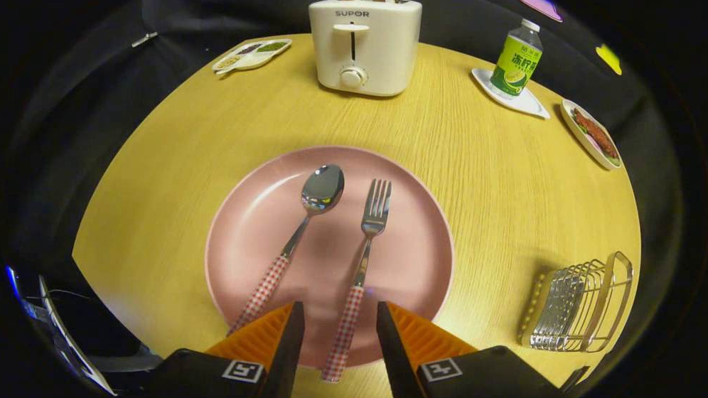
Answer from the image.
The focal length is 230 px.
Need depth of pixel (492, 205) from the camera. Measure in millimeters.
214 mm.
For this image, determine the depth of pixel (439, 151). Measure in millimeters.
247 mm.
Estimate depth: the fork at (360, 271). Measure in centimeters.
17.4 cm.
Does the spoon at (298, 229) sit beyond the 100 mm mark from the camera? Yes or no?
Yes.
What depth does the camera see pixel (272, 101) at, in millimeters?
297 mm.
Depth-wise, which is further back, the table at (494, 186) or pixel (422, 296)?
The table at (494, 186).
